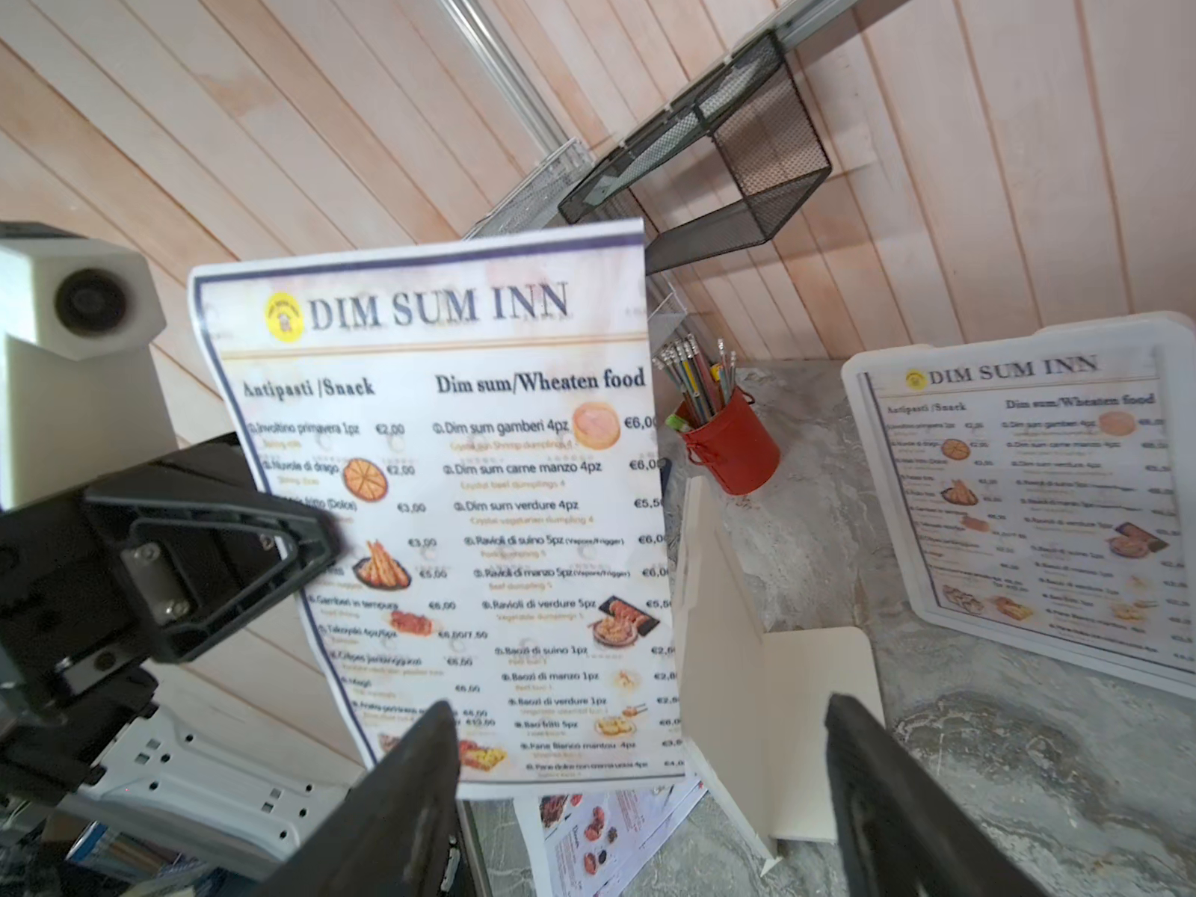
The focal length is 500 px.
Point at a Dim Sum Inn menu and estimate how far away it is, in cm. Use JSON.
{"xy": [433, 381], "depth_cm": 14.3}
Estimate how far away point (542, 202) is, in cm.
73.2
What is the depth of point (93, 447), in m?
0.164
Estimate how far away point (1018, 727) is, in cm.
33.3
